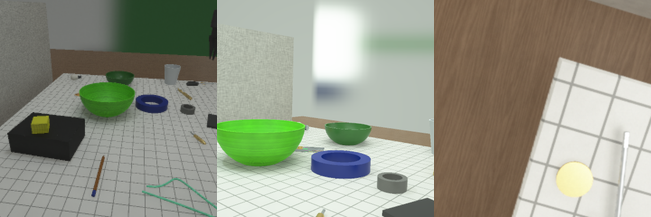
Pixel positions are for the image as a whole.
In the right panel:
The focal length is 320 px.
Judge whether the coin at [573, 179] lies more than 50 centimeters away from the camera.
No
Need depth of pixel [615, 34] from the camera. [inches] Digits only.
33.3
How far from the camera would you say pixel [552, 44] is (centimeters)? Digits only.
85.2
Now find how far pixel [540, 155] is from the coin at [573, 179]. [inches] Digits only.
1.1
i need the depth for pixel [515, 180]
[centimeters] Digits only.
90.6
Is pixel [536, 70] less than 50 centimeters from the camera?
No
